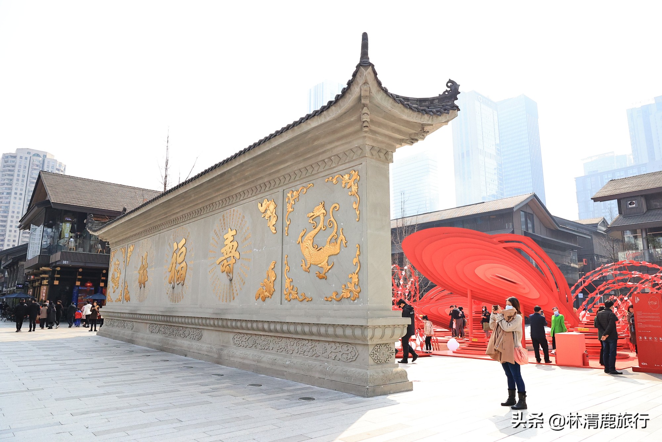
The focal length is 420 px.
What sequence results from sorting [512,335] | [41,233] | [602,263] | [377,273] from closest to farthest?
[512,335]
[377,273]
[41,233]
[602,263]

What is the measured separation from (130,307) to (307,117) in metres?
10.1

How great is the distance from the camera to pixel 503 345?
4.82 metres

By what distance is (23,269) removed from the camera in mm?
34250

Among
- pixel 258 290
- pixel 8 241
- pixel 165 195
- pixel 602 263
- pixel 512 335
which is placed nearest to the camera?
pixel 512 335

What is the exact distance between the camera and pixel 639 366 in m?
7.96

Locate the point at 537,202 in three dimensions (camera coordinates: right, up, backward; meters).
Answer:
(14.63, 1.34, -29.81)

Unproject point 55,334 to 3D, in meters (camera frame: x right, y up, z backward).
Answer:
(-10.80, -4.44, -16.45)

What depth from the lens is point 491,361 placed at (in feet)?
32.1

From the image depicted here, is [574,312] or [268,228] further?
[574,312]

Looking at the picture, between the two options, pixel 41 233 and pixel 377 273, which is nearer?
pixel 377 273

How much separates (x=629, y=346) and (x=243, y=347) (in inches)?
441

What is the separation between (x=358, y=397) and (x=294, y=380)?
145cm

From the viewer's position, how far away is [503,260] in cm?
1189

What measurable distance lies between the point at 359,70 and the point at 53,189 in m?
25.4

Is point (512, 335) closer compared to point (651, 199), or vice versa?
point (512, 335)

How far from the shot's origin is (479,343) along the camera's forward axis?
12211mm

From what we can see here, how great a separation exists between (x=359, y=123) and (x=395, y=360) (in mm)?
3456

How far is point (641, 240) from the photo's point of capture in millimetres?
25016

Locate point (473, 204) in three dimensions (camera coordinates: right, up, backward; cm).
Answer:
(1068, 122, -3147)

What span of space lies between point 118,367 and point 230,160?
4.54 meters

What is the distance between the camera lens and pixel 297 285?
693cm

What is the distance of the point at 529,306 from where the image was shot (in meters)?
13.4
